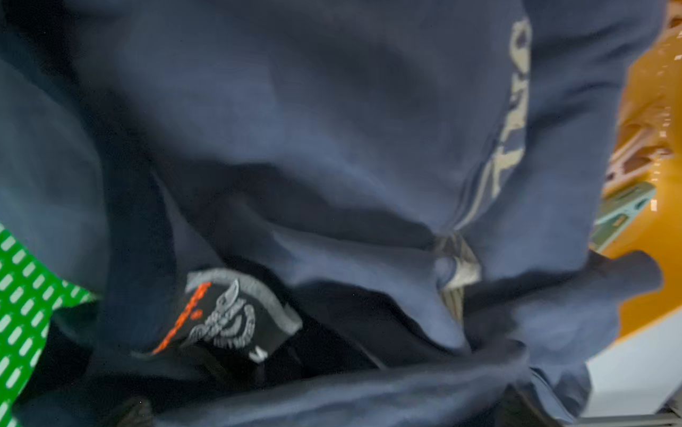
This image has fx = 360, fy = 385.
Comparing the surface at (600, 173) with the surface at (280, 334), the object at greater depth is the surface at (600, 173).
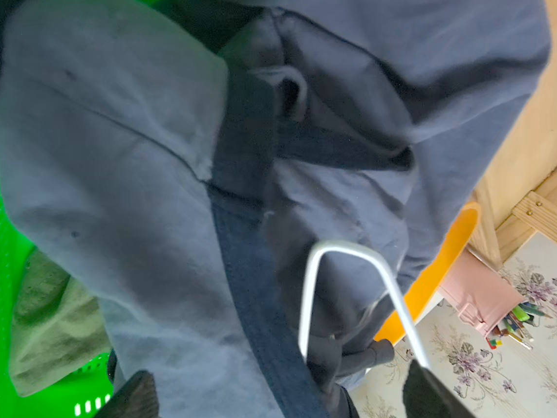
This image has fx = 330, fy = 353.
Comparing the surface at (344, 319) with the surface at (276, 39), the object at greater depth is the surface at (344, 319).
